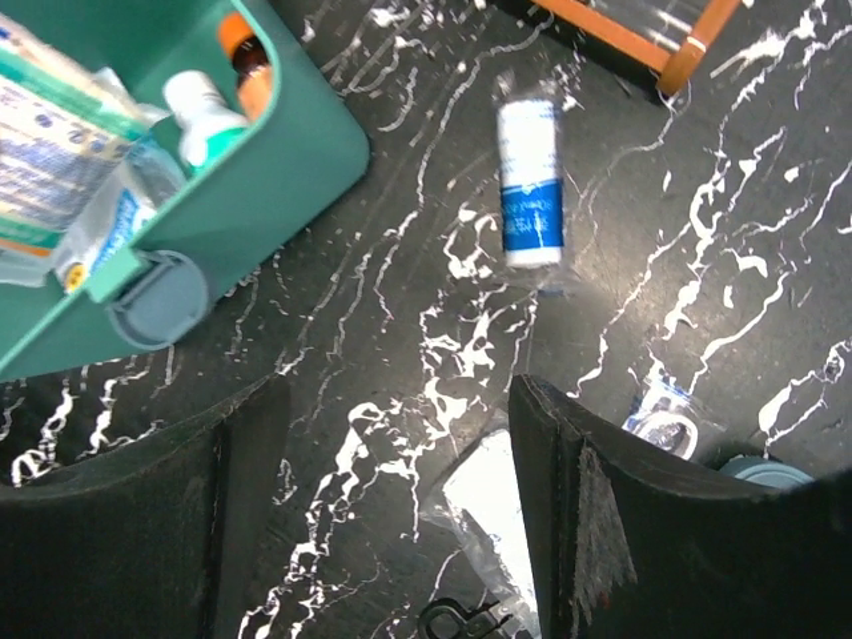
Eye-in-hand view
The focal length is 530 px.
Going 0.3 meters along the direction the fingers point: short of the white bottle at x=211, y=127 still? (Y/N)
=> N
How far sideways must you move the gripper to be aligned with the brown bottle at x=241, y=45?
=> 0.088 meters left, approximately.
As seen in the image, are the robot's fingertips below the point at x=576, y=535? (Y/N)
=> N.
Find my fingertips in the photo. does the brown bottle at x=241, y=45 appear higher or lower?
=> In the photo, the brown bottle at x=241, y=45 appears higher than the fingertips.
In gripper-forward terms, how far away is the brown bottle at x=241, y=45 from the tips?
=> About 0.214 meters along the axis.
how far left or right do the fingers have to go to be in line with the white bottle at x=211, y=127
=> That's 0.105 meters left.
